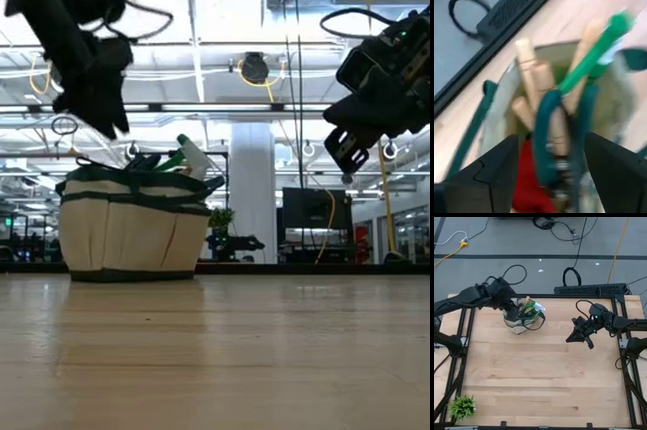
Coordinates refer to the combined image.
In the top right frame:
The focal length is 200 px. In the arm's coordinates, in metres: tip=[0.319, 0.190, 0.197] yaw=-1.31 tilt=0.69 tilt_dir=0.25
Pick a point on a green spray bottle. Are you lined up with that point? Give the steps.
Green spray bottle: pixel (600, 46)
Where the gripper would land if lowered straight down: (543, 152)
Offset right in the picture ≈ 0.043 m
Offset up in the picture ≈ 0.075 m
Picture right, in the arm's axes = (cos(yaw), sin(yaw)) = (cos(-1.31), sin(-1.31)) = (0.258, -0.966)
Picture up, in the arm's axes = (-sin(yaw), cos(yaw)) = (0.966, 0.258)
Move = offset right · picture right + offset up · picture up = 0.043 · (0.258, -0.966) + 0.075 · (0.966, 0.258) = (0.084, -0.022) m
Goal = tip + move = (0.319, 0.190) + (0.084, -0.022) = (0.403, 0.168) m
Distance to move = √(0.084² + (-0.022)²) = 0.087 m
Lined up (within 0.02 m)? 0.087 ≥ 0.02, so no
